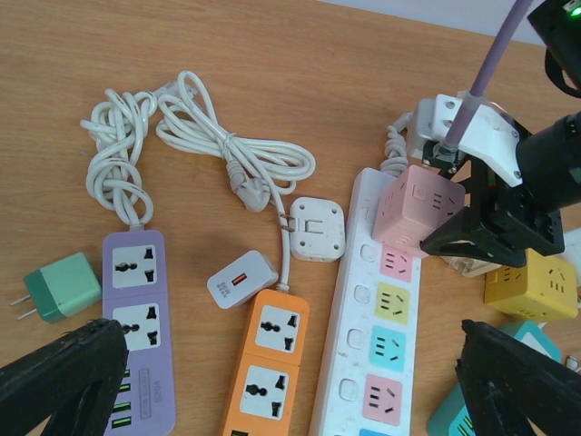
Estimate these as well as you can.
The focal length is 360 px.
<question>I'm trying to figure out the layout here. Is the green charger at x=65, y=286 on the left or the right of the white square adapter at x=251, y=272 in the photo?</question>
<answer>left</answer>
<question>The gripper's maximum opening is 0.06 m. Is the white square adapter too wide to go between the fingers?</question>
<answer>nope</answer>
